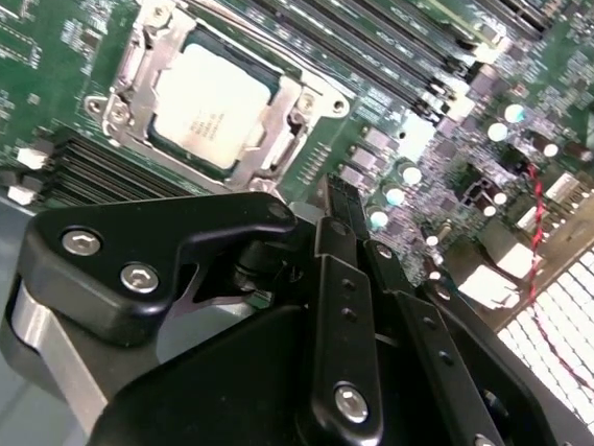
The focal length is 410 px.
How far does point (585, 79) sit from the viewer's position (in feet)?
0.57

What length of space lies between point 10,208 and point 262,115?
0.13 meters

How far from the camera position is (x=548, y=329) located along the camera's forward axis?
17.1 centimetres

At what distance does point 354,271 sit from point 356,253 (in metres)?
0.02

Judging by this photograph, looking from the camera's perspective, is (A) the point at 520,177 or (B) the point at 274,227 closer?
(B) the point at 274,227

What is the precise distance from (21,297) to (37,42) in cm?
14.8

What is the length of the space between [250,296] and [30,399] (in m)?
0.09

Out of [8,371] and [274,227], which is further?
[8,371]

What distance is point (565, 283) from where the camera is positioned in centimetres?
17.4

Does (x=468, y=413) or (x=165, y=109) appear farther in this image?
(x=165, y=109)

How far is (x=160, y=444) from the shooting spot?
0.171 feet

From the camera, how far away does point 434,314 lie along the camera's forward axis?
0.10m

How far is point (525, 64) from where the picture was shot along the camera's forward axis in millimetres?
173

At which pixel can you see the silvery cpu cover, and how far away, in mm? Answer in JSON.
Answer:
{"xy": [134, 79], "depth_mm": 175}

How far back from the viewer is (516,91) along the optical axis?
177 mm

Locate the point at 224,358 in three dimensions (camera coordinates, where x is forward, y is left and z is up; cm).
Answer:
(6.9, 1.2, -2.3)

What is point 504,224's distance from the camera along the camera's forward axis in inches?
7.77

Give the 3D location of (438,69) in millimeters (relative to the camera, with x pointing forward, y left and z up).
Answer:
(171, -59, 64)
